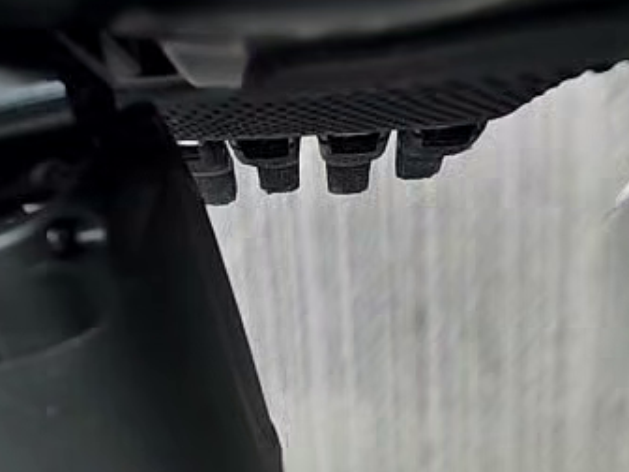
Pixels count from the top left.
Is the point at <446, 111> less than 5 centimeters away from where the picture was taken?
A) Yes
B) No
B
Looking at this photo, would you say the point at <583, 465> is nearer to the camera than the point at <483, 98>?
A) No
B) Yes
A
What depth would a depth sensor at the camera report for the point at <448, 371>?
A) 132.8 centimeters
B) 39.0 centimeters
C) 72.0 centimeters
C
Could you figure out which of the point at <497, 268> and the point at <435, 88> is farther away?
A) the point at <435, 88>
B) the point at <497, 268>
B
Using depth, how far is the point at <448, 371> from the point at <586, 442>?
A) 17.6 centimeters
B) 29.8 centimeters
A
